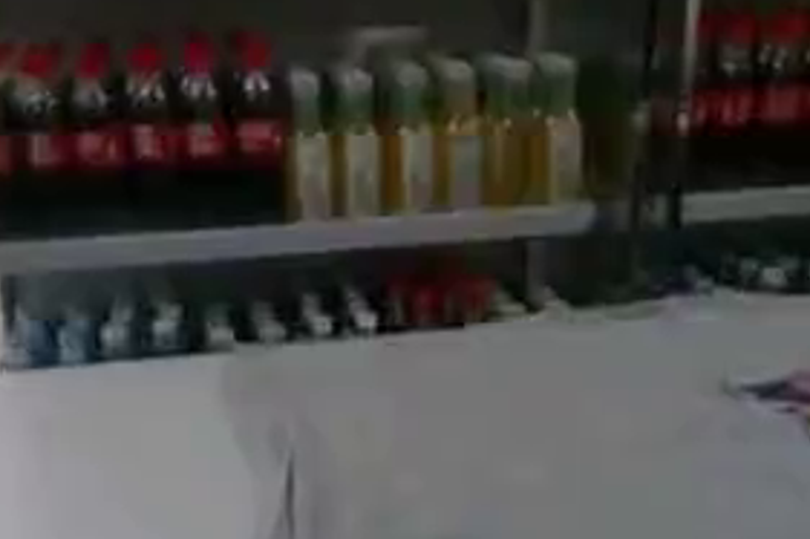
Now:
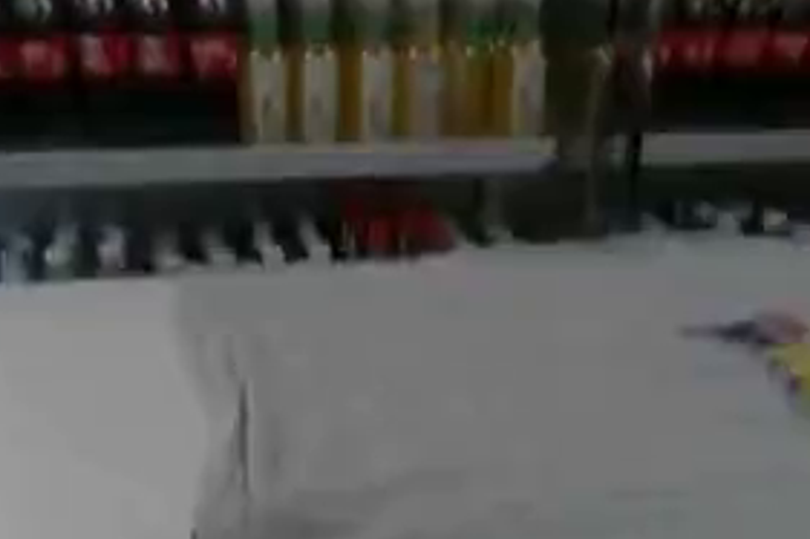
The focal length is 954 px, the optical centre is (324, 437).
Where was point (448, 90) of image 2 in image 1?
[486, 161]
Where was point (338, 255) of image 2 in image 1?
[384, 323]
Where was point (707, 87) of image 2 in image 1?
[745, 146]
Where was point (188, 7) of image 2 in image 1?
[235, 94]
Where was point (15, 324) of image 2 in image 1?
[75, 404]
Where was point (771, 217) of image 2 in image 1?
out of view
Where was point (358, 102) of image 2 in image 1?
[400, 176]
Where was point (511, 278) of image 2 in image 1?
[549, 344]
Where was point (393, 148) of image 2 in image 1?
[436, 218]
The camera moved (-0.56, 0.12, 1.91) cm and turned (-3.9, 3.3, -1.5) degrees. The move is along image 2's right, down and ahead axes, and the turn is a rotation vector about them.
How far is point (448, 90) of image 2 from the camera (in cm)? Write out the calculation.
In image 1: (486, 161)
Lens distortion: small
Without the rotation = (486, 161) rotated by (3.9, -3.3, 1.5) degrees = (441, 95)
Shift in x = 441 - 448 = -7 px, too small to triangulate
Depth ≈ 129.1 cm
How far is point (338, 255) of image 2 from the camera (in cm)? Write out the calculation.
In image 1: (384, 323)
Lens distortion: small
Without the rotation = (384, 323) rotated by (3.9, -3.3, 1.5) degrees = (333, 258)
Shift in x = 333 - 338 = -5 px, too small to triangulate
Depth ≈ 138.0 cm
